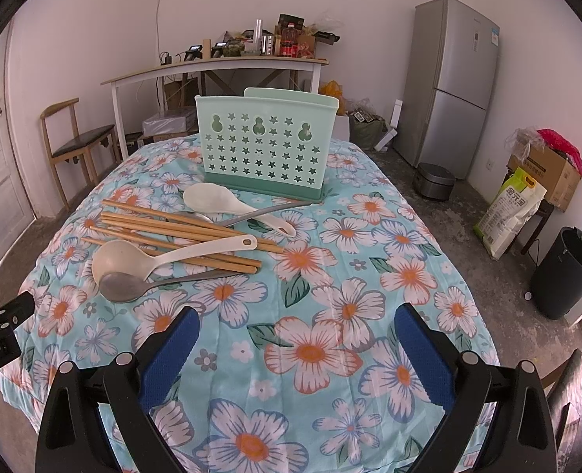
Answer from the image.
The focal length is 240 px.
> Depth to the spot at (x=342, y=50), please.
about 1697 millimetres
> What's the range from the camera to the green holder at pixel (x=265, y=147)?
about 300 millimetres
> Which is closer: the flowered cloth at pixel (x=376, y=257), the spot at (x=178, y=102)?
the flowered cloth at pixel (x=376, y=257)
